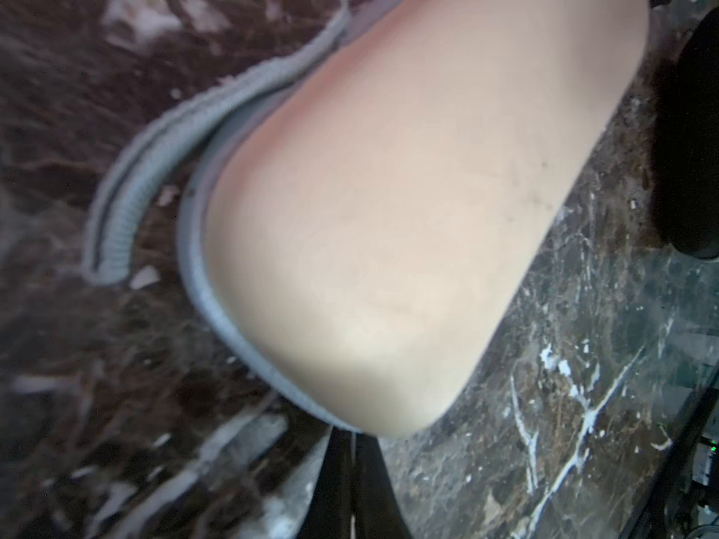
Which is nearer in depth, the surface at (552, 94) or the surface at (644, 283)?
surface at (552, 94)
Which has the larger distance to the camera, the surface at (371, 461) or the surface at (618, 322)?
surface at (618, 322)
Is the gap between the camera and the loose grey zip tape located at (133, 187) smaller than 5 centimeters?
no
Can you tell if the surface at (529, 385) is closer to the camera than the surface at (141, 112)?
no
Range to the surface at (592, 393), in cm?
21.3
